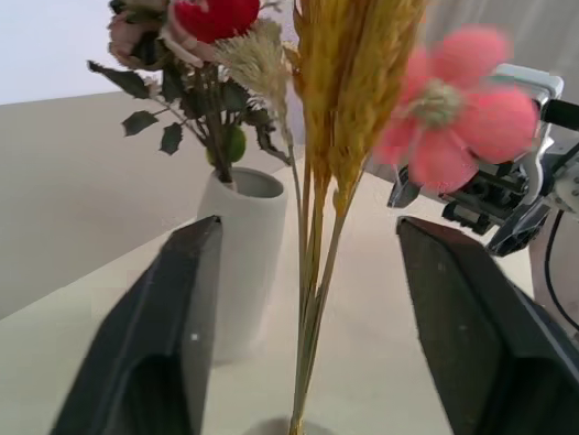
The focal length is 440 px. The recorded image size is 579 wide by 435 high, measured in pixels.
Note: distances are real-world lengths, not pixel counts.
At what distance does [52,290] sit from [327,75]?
32.8 cm

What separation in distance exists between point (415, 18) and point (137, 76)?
227mm

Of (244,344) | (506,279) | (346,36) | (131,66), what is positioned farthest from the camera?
(244,344)

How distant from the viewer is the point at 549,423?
0.229 feet

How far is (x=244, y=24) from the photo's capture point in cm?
20.7

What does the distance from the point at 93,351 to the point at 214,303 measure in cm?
2.6

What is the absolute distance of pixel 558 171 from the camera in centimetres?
36.3

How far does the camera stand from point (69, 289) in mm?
349

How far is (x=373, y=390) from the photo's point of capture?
351 millimetres

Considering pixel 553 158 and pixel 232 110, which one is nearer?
pixel 232 110

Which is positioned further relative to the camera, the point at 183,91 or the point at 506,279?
the point at 183,91

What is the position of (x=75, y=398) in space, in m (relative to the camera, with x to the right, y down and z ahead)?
(-0.030, 0.025, 0.060)

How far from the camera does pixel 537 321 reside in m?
0.070

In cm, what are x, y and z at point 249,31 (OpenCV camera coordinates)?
(-2.0, -9.2, 20.8)

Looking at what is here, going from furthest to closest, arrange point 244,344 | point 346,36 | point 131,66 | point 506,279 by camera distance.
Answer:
point 244,344
point 131,66
point 346,36
point 506,279

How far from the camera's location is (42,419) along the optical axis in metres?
0.257

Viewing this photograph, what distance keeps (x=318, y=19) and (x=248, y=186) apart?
0.226m

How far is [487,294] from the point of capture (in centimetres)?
7.0

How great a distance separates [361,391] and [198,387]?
0.993 feet

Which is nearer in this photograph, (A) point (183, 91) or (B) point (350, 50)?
(B) point (350, 50)

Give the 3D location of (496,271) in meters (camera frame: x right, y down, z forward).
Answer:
(0.035, 0.009, 0.075)

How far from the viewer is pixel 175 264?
0.072m

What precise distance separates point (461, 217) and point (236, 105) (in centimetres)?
21.0
